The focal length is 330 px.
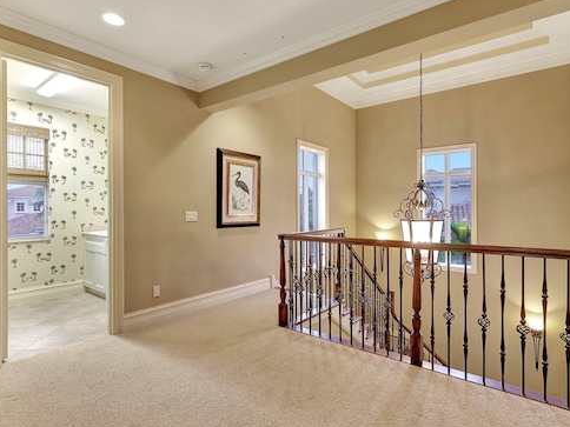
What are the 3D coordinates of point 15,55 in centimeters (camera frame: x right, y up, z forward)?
(-211, 124, 262)

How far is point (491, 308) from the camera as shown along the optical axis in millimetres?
5159

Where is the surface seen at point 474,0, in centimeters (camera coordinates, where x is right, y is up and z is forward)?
(123, 138, 208)

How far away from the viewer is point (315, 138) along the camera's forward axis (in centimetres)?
561

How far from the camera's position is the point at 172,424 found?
1.85 metres

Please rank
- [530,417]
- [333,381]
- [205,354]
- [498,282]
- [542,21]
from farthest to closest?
1. [498,282]
2. [542,21]
3. [205,354]
4. [333,381]
5. [530,417]

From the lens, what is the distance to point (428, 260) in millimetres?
2764

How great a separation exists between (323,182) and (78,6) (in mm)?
4204

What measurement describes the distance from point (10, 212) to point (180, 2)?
3.91 metres

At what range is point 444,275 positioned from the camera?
17.5 ft

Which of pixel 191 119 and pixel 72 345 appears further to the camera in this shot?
pixel 191 119

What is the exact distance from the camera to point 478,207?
5.25 metres

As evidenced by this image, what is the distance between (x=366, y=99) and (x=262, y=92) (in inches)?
145

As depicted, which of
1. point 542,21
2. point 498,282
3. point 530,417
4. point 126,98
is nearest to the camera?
point 530,417

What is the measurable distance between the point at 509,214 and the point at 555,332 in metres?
1.83

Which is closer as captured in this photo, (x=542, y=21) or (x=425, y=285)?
(x=542, y=21)

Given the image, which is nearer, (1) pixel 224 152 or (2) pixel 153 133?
(2) pixel 153 133

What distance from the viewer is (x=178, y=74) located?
144 inches

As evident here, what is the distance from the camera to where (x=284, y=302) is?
336cm

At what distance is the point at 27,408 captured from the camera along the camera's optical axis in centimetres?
202

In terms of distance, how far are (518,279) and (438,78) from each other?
3.51 metres

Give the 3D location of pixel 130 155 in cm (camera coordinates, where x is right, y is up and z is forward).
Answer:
(-153, 57, 329)

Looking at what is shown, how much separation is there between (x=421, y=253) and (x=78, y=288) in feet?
16.1
